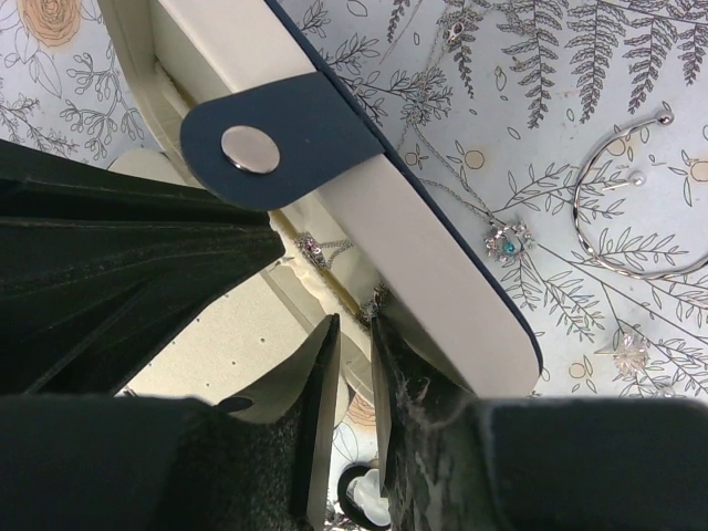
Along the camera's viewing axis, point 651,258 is 18 centimeters out.
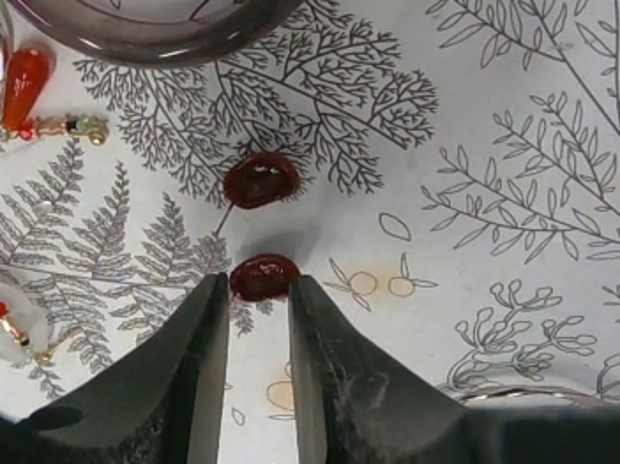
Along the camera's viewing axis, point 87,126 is 15 centimeters out.
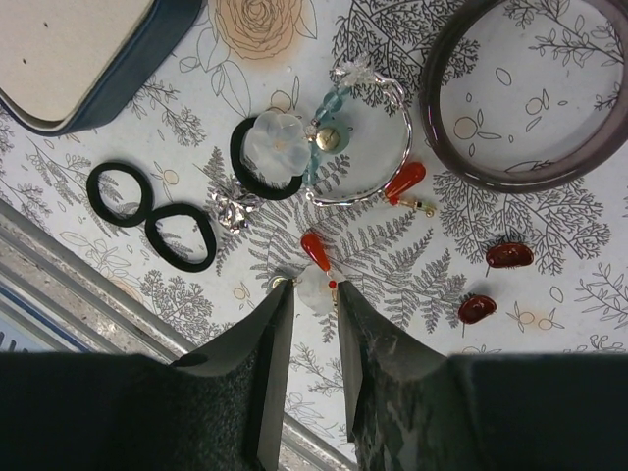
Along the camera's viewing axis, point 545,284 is 17 centimeters out.
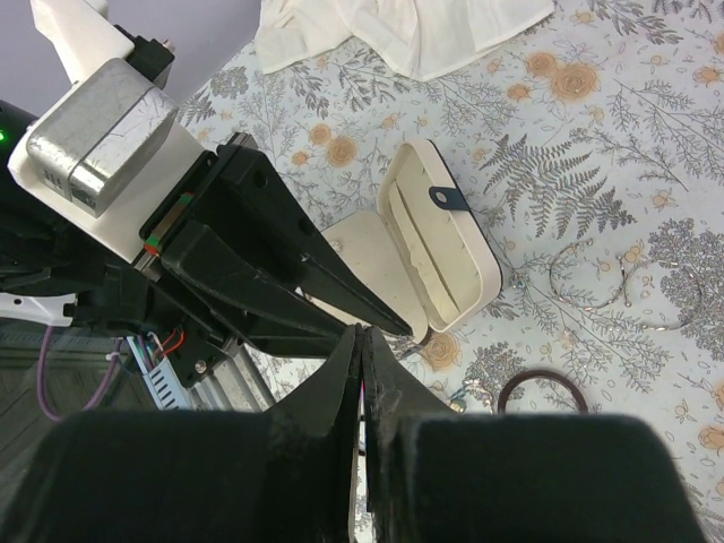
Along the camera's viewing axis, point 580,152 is 44 centimeters out.
